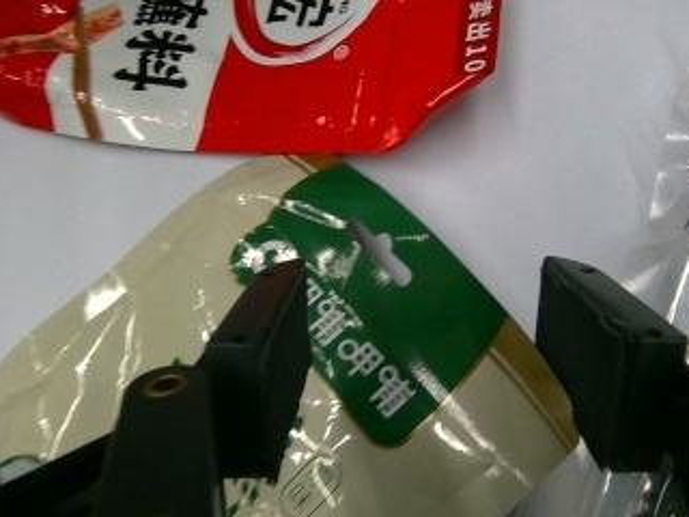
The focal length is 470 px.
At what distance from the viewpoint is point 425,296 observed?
0.376ft

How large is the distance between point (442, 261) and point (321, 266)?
0.03 meters

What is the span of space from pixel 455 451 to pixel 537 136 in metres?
0.10

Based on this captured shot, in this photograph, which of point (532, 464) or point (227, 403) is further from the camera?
point (532, 464)

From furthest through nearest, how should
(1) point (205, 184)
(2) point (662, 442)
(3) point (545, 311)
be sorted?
(1) point (205, 184) → (3) point (545, 311) → (2) point (662, 442)

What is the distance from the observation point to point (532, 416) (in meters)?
0.10

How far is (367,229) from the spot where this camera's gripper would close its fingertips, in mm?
24

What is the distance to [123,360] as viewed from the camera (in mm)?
143

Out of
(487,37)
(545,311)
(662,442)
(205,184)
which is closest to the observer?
(662,442)

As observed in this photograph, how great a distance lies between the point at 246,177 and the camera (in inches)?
6.11

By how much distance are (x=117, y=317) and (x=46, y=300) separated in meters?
0.03

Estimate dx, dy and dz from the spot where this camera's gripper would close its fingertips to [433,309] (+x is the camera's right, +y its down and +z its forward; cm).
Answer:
(0.3, 0.6, 0.2)

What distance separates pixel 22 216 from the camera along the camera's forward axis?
0.581ft

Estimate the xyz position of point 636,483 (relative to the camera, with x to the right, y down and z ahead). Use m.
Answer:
(0.062, 0.048, 0.094)

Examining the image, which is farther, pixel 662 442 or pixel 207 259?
pixel 207 259

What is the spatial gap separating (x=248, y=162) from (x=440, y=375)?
3.84 inches

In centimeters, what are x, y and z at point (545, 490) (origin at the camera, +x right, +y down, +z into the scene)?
(4.9, 5.7, 11.0)

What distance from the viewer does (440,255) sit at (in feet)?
0.38

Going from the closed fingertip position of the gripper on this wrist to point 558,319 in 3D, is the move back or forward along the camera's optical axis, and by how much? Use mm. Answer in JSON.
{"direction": "back", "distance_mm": 26}

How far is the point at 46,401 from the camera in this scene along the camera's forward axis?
0.14m

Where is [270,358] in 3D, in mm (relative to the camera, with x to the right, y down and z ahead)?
(-11, 15, 72)

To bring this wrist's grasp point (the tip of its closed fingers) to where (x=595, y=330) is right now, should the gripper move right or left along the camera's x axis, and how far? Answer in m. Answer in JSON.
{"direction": "right", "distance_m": 0.022}

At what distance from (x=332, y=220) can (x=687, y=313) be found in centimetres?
9.3

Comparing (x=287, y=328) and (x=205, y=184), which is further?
(x=205, y=184)

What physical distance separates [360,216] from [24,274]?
12.1cm

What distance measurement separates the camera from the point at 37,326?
161 millimetres

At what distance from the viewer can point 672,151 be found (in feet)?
0.43
